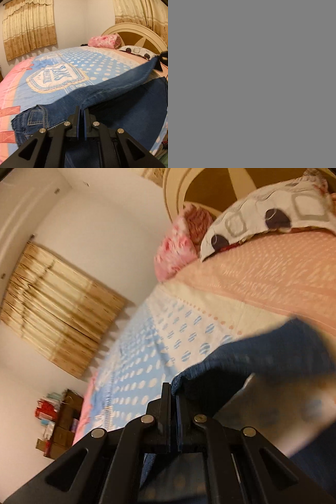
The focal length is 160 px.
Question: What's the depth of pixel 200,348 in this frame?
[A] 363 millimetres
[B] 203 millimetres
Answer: A

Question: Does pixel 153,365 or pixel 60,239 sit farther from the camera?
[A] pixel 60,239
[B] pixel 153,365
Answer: A

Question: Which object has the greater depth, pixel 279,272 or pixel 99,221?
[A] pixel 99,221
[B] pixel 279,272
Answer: A

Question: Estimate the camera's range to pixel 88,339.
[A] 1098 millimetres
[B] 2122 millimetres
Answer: B

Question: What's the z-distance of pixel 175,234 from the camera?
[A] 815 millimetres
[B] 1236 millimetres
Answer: A

